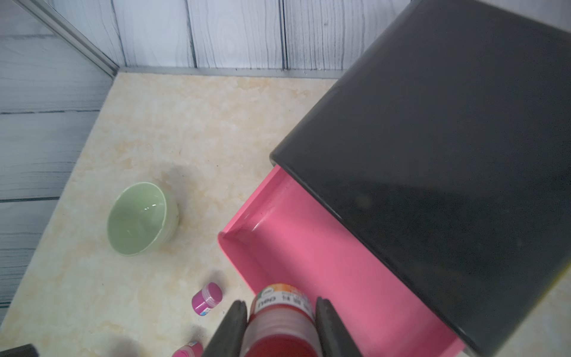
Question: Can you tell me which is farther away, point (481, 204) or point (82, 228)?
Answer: point (82, 228)

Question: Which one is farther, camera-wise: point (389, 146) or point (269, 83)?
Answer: point (269, 83)

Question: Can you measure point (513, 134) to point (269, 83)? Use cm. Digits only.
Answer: 38

